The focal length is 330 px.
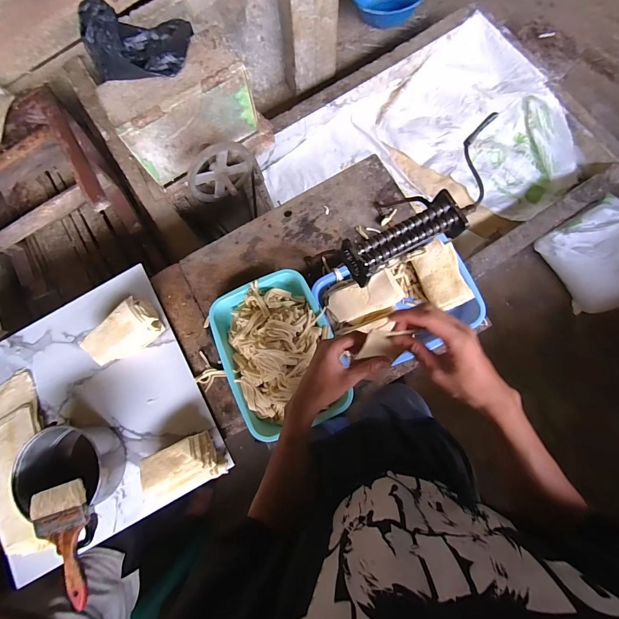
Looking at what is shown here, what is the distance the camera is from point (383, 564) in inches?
10.53

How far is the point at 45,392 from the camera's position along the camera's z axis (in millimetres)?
709

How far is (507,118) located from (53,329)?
2.07 m

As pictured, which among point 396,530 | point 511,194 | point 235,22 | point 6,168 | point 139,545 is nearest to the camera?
point 396,530

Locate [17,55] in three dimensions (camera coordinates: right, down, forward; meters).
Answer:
(-1.030, -0.894, 1.143)

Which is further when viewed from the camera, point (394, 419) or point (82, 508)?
point (394, 419)

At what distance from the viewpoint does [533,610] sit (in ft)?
0.71

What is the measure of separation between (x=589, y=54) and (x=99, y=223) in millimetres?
2578

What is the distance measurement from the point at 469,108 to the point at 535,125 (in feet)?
1.05

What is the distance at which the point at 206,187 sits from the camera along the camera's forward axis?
3.314 ft

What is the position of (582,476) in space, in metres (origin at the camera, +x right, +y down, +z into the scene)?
(1.228, 0.751, 1.493)

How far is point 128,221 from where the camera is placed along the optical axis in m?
1.15

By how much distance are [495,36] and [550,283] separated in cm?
121.8

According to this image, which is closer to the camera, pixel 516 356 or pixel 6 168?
pixel 6 168

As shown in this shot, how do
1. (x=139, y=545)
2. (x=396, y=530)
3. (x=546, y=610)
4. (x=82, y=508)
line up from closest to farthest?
1. (x=546, y=610)
2. (x=396, y=530)
3. (x=82, y=508)
4. (x=139, y=545)

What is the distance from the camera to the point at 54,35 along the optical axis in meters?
1.16

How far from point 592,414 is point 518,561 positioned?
1.81 metres

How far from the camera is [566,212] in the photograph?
141.7cm

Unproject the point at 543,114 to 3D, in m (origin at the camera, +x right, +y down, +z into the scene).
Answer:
(1.094, -0.915, 1.556)

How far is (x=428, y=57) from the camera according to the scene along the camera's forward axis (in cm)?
163.9

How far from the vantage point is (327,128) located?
164.1 centimetres

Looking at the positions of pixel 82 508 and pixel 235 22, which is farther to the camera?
pixel 235 22

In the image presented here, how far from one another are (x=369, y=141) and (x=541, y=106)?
789 mm
